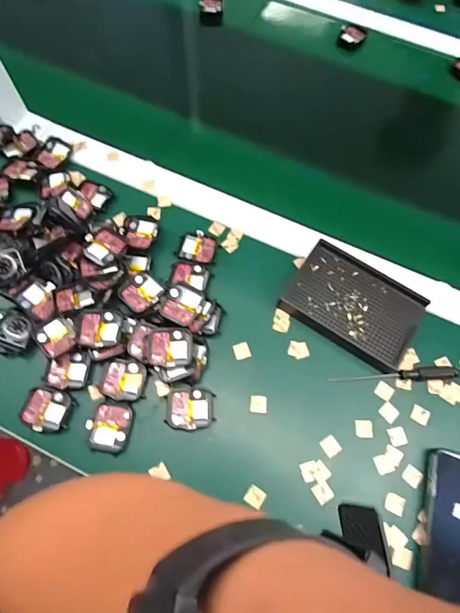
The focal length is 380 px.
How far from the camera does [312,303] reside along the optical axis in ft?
1.32

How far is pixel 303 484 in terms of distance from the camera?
35.4 cm

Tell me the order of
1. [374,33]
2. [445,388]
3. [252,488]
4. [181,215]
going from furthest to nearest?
1. [374,33]
2. [181,215]
3. [445,388]
4. [252,488]

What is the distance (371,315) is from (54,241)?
336 mm

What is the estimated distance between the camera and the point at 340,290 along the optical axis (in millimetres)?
409

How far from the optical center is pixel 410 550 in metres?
0.33

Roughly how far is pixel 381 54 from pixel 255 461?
0.63 metres

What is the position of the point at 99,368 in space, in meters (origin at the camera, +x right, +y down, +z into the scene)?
(-0.131, 0.062, 0.384)

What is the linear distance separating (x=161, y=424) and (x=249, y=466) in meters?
0.09

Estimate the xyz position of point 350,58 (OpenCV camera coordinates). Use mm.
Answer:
(198, -406, 607)

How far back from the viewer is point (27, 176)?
1.475 ft

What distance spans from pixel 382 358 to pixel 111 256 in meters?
0.30

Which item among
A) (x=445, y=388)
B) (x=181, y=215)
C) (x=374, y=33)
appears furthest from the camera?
(x=374, y=33)

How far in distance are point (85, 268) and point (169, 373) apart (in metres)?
0.14

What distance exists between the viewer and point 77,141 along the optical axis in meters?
0.49

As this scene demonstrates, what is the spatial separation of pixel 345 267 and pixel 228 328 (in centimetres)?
14.7

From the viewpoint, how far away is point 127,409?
0.37 meters

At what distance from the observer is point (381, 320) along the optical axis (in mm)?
397

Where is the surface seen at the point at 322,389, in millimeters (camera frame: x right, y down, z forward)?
(94, 84, 385)

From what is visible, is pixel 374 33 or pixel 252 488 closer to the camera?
pixel 252 488

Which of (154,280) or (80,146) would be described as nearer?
(154,280)

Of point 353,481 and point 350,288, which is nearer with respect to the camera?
point 353,481

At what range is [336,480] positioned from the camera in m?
0.35
